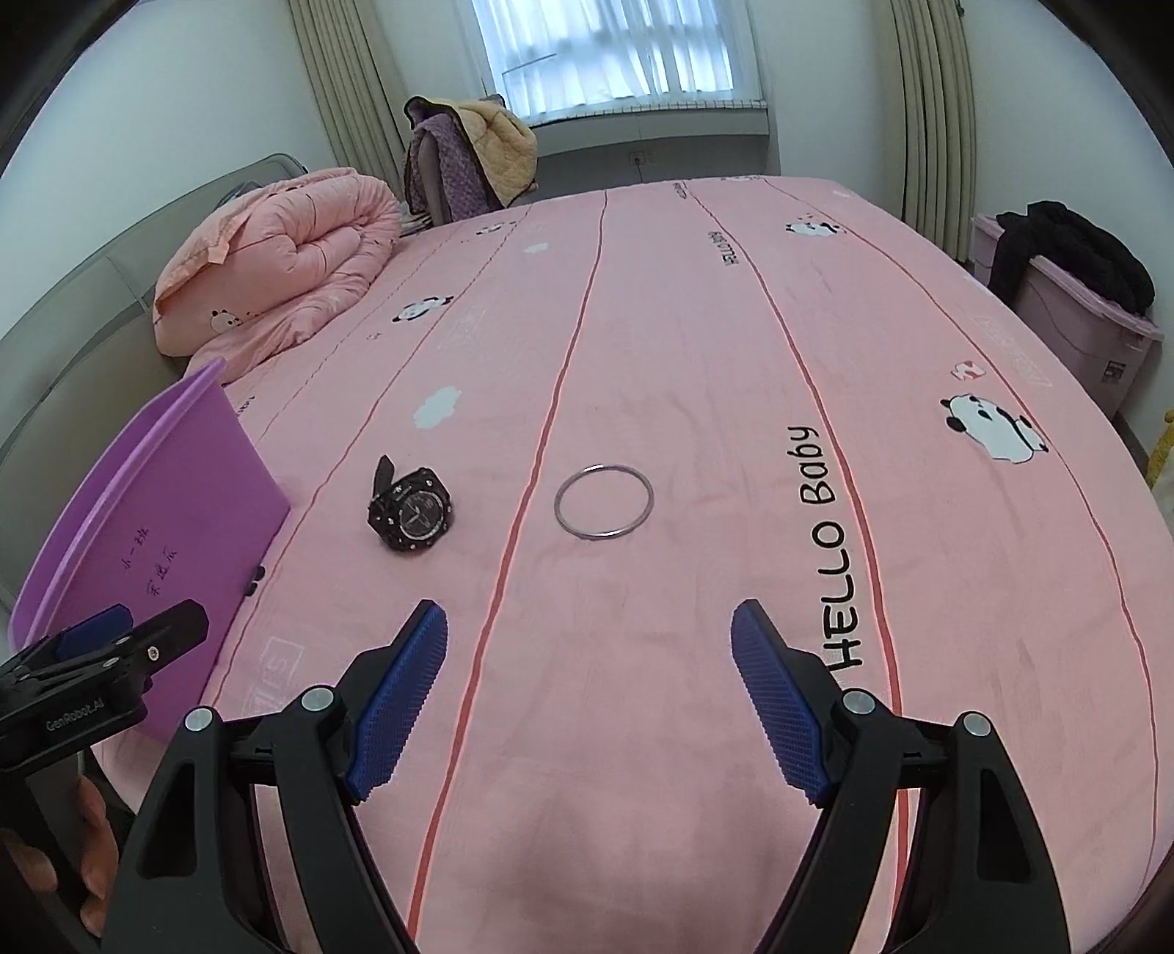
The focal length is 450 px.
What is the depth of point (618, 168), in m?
2.21
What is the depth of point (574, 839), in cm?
18.1
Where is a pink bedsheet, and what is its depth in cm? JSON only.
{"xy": [764, 346], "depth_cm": 42.9}
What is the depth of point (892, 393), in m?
0.34
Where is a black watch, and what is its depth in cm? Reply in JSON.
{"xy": [409, 511], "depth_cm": 32.2}
